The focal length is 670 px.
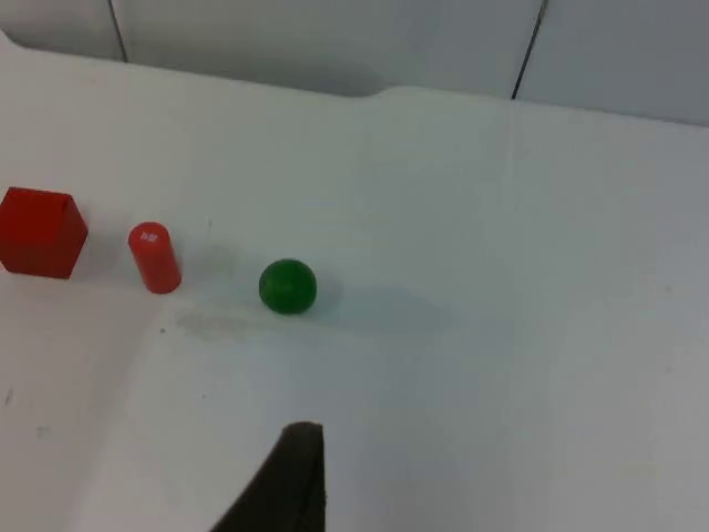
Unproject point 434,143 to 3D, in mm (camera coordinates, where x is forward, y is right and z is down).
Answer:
(633, 76, -133)

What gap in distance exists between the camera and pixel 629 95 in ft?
2.135

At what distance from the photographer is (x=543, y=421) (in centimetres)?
49.0

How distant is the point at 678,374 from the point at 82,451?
0.436 meters

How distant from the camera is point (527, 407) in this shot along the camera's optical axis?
496 millimetres

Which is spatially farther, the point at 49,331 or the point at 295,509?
the point at 49,331

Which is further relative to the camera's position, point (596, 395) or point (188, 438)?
point (596, 395)

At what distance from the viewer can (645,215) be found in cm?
60.1

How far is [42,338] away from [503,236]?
375 millimetres

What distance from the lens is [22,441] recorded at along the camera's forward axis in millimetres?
462

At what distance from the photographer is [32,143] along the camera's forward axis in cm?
60.4

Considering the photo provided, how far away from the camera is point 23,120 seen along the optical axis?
618mm

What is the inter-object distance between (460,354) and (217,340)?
0.185 meters

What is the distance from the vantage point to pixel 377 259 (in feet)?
1.834

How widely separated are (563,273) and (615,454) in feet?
0.505

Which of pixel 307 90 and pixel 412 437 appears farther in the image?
pixel 307 90

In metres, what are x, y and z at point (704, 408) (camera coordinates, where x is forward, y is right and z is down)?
(0.503, 0.259, 0.091)
